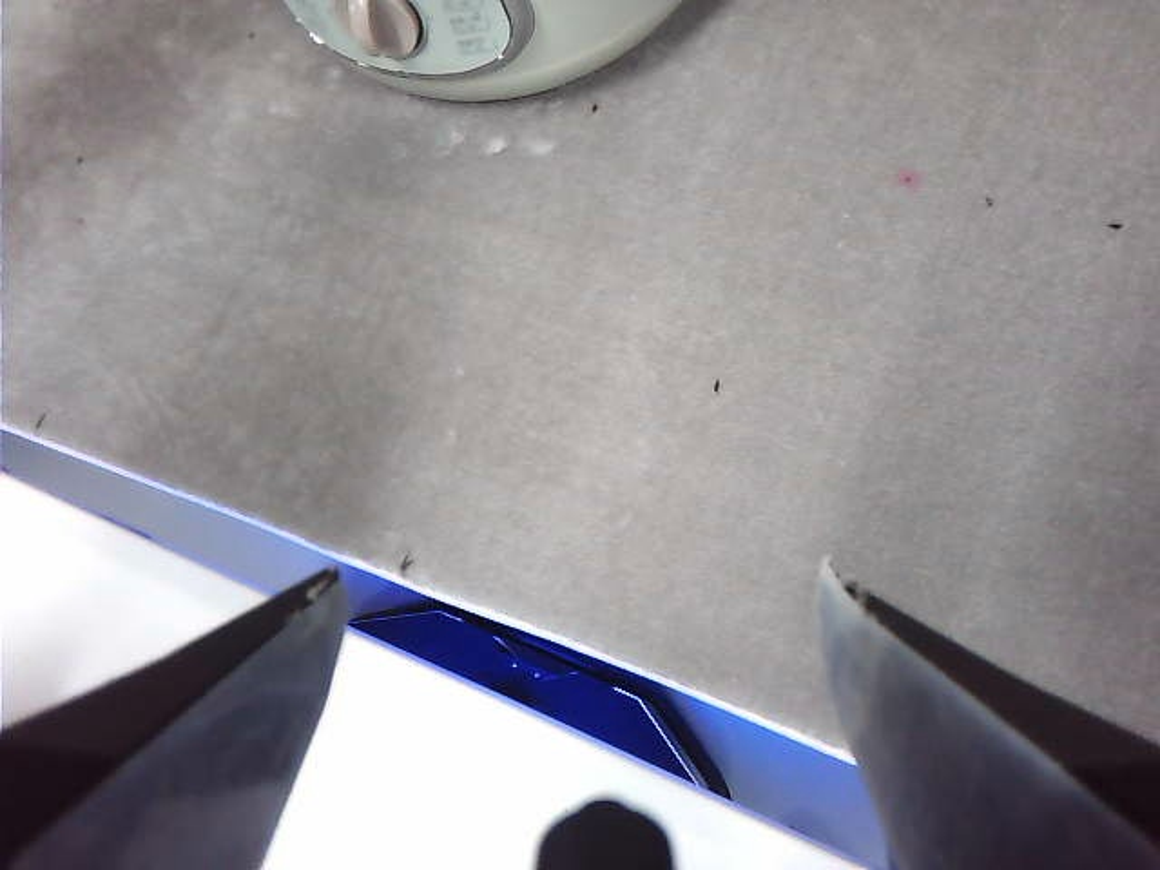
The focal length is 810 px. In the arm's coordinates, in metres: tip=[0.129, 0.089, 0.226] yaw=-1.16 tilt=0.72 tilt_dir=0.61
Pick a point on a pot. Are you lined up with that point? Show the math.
Pot: at (481, 40)
Where the gripper would land if lowered vertically: (676, 665)
Offset right in the image ≈ -0.074 m
Offset up in the image ≈ 0.258 m
Image right, in the arm's axes = (cos(yaw), sin(yaw)) = (cos(-1.16), sin(-1.16)) = (0.399, -0.917)
Image up, in the arm's axes = (-sin(yaw), cos(yaw)) = (0.917, 0.399)
Move = offset right × image right + offset up × image up = -0.074 × (0.399, -0.917) + 0.258 × (0.917, 0.399) = (0.207, 0.171) m
Goal = tip + move = (0.129, 0.089) + (0.207, 0.171) = (0.336, 0.260) m
Length of the move = √(0.207² + 0.171²) = 0.268 m
Lined up (within 0.02 m)? 0.268 ≥ 0.02, so no
